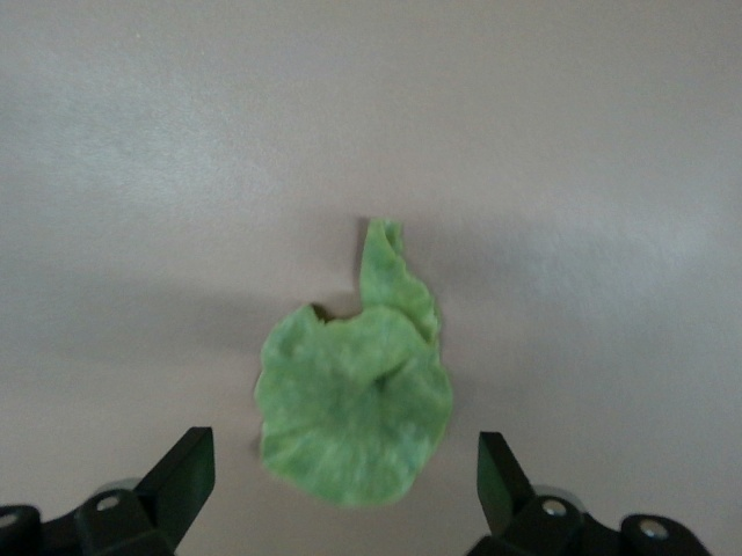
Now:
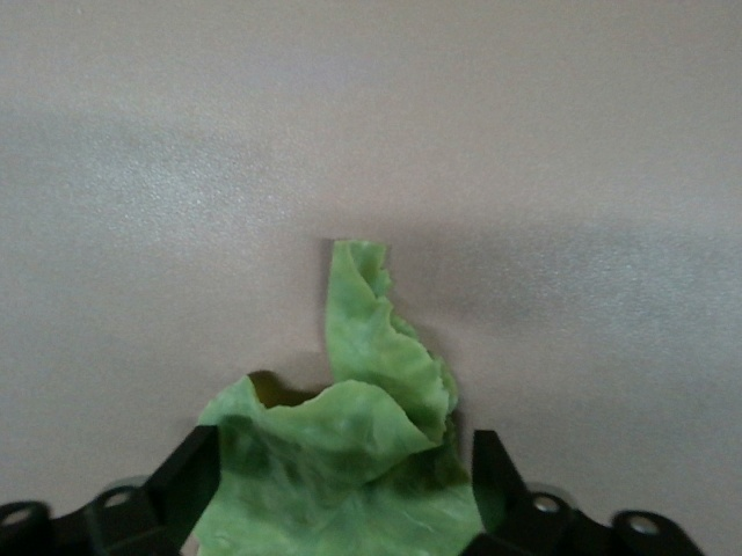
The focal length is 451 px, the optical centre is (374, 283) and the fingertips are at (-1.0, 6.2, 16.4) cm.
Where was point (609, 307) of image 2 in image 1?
[537, 270]
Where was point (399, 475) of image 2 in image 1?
[405, 367]
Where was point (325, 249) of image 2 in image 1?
[360, 224]
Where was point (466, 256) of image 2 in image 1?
[452, 233]
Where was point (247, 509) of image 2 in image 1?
[300, 394]
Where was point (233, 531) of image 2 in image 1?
[289, 409]
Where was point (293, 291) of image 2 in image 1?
[338, 250]
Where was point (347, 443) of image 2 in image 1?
[374, 346]
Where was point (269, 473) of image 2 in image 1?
[317, 369]
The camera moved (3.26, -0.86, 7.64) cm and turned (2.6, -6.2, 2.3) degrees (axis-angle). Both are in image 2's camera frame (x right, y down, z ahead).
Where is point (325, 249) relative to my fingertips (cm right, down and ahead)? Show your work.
Match in image 1: (360, 224)
Lens distortion: small
Corrected for the turn = (360, 224) rotated by (-2.6, 6.2, -2.3) degrees = (407, 244)
Disparity in x = 407 - 325 = 82 px
Pixels from centre = 407 - 374 = 33 px
Depth = (focal length * move right - pixels from centre * move ahead) / disparity = (451 * 3.26 - 33 * 7.64) / 82 = (1470.26 - 252.12) / 82 = 1218.14 / 82 = 14.9 cm
Right of the camera = (x - centre x) * depth / focal length = (325 - 374) * 14.9 / 451 = -1.6 cm
Down from the camera = (y - centre y) * depth / focal length = (249 - 283) * 14.9 / 451 = -1.1 cm
From the fingertips = (right, down, depth) - fingertips = (-1.6, -1.1, 14.9) - (-1.0, 6.2, 16.4) = (-0.6, -7.3, -1.5) cm
If I closed now, would that point be between the fingertips? no
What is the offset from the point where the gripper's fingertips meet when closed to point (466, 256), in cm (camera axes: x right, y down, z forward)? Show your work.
Match in image 1: (452, 233)
Lens distortion: small
Corrected for the turn = (452, 233) rotated by (-2.6, 6.2, -2.3) degrees = (501, 249)
Disparity in x = 501 - 466 = 35 px
Pixels from centre = 501 - 374 = 127 px
Depth = (focal length * move right - pixels from centre * move ahead) / disparity = (451 * 3.26 - 127 * 7.64) / 35 = (1470.26 - 970.28) / 35 = 499.98 / 35 = 14.3 cm
Right of the camera = (x - centre x) * depth / focal length = (466 - 374) * 14.3 / 451 = 2.9 cm
Down from the camera = (y - centre y) * depth / focal length = (256 - 283) * 14.3 / 451 = -0.9 cm
From the fingertips = (right, down, depth) - fingertips = (2.9, -0.9, 14.3) - (-1.0, 6.2, 16.4) = (3.9, -7.1, -2.1) cm
If I closed now, would that point be between the fingertips? no
